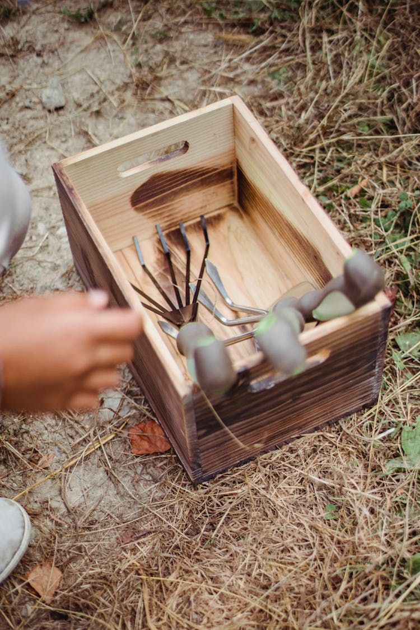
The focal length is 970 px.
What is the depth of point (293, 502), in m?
1.113
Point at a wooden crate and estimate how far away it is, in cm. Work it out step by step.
Position in the image: (248, 270)
Opposite edges: (141, 131), (304, 430)
Size in pixels = sqrt((304 - 141)**2 + (430 - 131)**2) = 341 px
True size ~ 40.0 cm
Distance from the camera = focal length * true size / size in pixels = 970 * 40.0 / 341 = 113.8 cm
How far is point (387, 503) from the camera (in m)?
1.093
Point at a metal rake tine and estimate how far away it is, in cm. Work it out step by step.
Position in the image: (204, 257)
Opposite edges: (196, 301), (203, 215)
Size in pixels = sqrt((203 - 196)**2 + (301 - 215)**2) = 86 px
True size ~ 10.8 cm
Distance from the camera = focal length * true size / size in pixels = 970 * 10.8 / 86 = 121.8 cm
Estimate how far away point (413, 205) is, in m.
1.289
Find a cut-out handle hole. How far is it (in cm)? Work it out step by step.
Position in the image: (152, 159)
Opposite edges: (117, 172), (189, 144)
Size in pixels = sqrt((189 - 117)**2 + (172 - 144)**2) = 77 px
True size ~ 10.3 cm
Distance from the camera = focal length * true size / size in pixels = 970 * 10.3 / 77 = 129.8 cm
